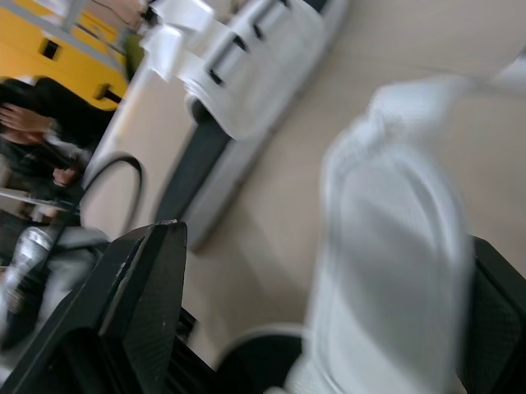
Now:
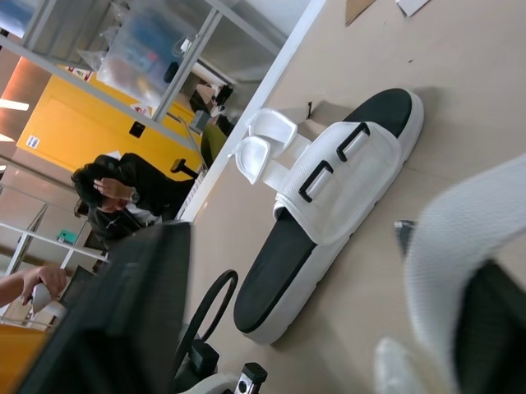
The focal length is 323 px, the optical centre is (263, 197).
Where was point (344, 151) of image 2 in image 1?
[259, 25]
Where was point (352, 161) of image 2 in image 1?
[271, 41]
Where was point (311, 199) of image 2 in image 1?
[222, 82]
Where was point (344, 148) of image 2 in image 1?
[259, 20]
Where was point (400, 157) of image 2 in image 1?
[324, 39]
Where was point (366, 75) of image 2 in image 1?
out of view
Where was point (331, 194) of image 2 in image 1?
[248, 80]
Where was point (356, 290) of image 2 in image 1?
[275, 185]
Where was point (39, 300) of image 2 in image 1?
out of view
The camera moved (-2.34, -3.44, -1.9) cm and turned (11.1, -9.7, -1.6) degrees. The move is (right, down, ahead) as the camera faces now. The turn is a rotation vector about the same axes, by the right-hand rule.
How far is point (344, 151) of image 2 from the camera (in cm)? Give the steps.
Match in image 1: (259, 25)
Lens distortion: small
Corrected for the turn = (259, 25) rotated by (-11.1, 9.7, 1.6) degrees = (316, 98)
Parallax in y = 98 - 151 = -53 px
Pixels from centre = 98 - 197 = -99 px
Depth = (focal length * move down - pixels from centre * move ahead) / parallax = (323 * (-3.44) - (-99) * (-1.9)) / (-53) = (-1111.12 - 188.1) / (-53) = -1299.22 / (-53) = 24.5 cm
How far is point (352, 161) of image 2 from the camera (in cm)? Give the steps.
Match in image 1: (271, 41)
Lens distortion: small
Corrected for the turn = (271, 41) rotated by (-11.1, 9.7, 1.6) degrees = (327, 111)
Parallax in y = 111 - 161 = -50 px
Pixels from centre = 111 - 197 = -86 px
Depth = (focal length * move down - pixels from centre * move ahead) / parallax = (323 * (-3.44) - (-86) * (-1.9)) / (-50) = (-1111.12 - 163.4) / (-50) = -1274.52 / (-50) = 25.5 cm
